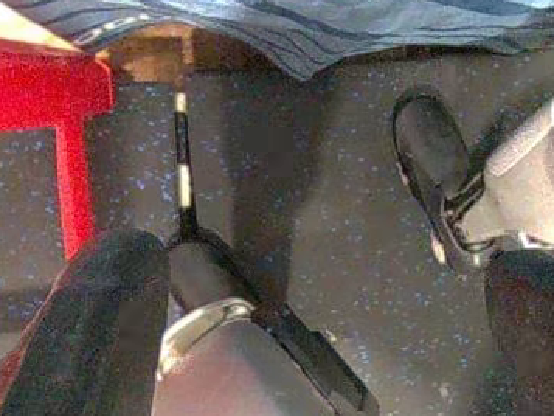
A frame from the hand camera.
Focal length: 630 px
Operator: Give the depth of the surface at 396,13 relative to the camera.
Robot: 14.2 in
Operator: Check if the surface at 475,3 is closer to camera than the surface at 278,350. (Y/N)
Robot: N
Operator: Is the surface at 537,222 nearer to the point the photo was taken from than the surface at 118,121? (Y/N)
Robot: Y
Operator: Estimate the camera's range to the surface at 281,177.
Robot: 26.1 in
